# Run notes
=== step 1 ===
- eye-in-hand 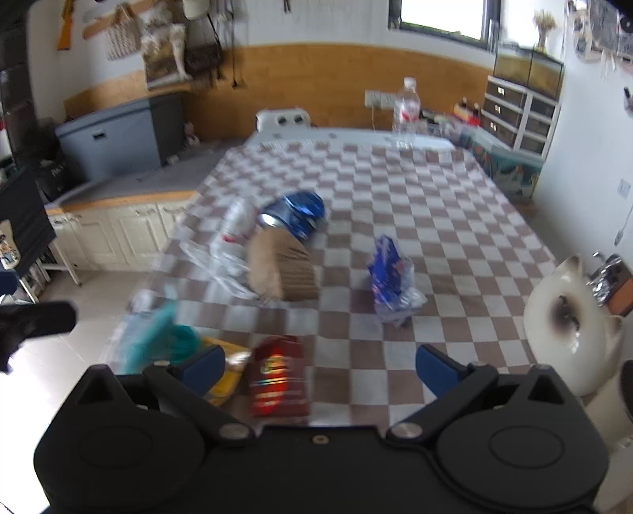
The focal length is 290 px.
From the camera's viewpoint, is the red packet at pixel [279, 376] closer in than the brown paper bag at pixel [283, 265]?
yes
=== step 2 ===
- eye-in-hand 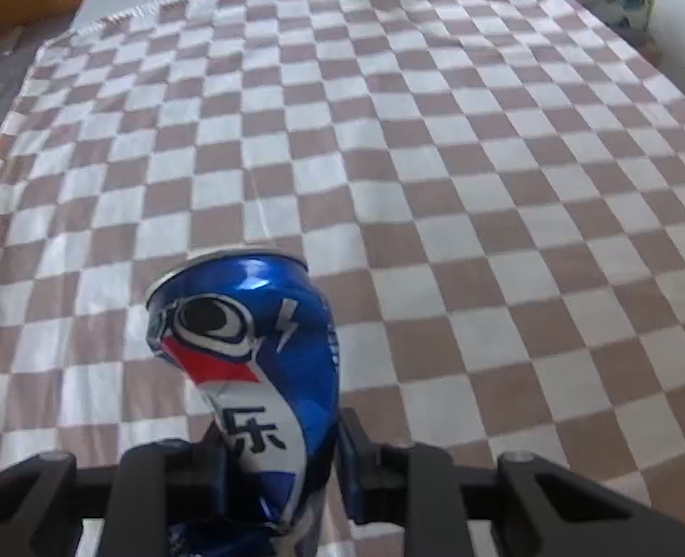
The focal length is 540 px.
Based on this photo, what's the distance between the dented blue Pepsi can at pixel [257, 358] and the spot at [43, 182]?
0.370 meters
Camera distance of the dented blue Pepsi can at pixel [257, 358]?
0.110 meters
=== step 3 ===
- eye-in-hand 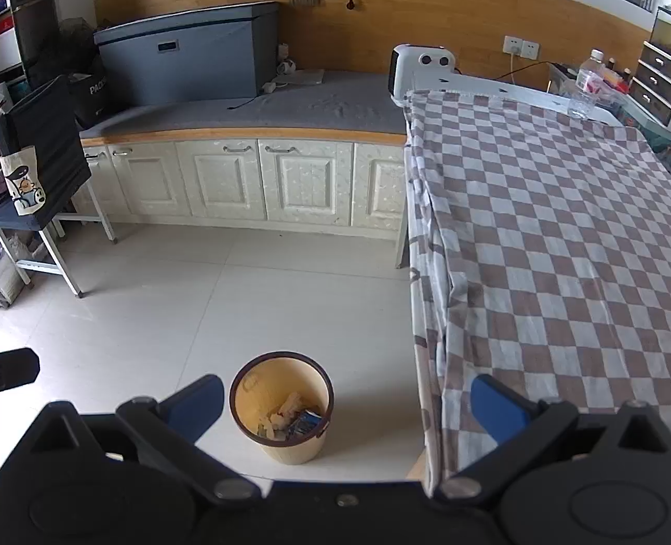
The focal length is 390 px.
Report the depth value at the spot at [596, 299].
0.416 meters
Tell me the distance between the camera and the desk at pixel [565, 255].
0.471 meters
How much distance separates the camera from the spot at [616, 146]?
0.749 meters
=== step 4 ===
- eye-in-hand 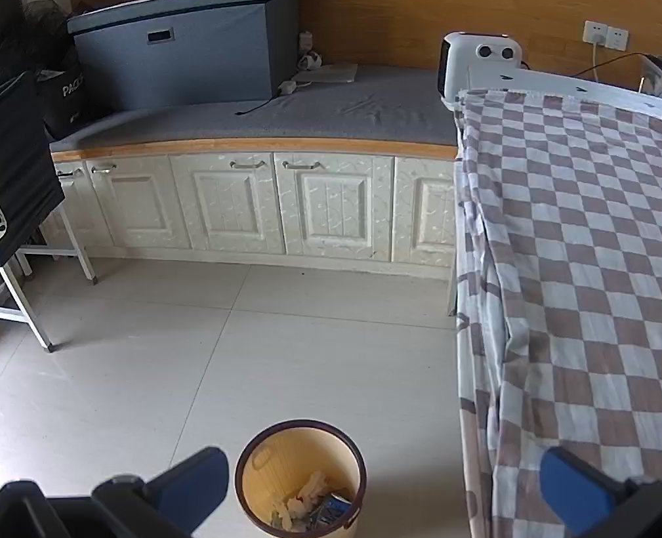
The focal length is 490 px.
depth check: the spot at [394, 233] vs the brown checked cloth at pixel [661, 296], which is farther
the spot at [394, 233]
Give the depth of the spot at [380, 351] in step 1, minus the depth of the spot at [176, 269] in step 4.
-1.368 meters
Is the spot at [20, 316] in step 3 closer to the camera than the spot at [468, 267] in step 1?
no
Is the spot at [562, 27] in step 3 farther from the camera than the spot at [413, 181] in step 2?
yes
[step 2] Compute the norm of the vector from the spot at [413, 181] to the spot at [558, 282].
0.124 meters
